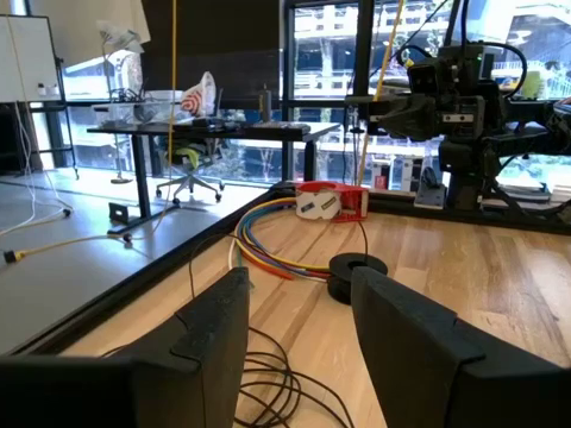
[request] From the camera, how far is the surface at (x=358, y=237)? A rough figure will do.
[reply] That's 65 centimetres.
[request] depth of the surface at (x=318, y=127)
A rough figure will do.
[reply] That's 229 centimetres.
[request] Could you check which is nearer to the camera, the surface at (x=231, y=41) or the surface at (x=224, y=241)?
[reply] The surface at (x=224, y=241) is nearer.
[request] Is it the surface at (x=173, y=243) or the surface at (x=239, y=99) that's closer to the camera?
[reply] The surface at (x=173, y=243) is the nearer one.
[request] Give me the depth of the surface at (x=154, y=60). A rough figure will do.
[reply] About 361 centimetres from the camera.
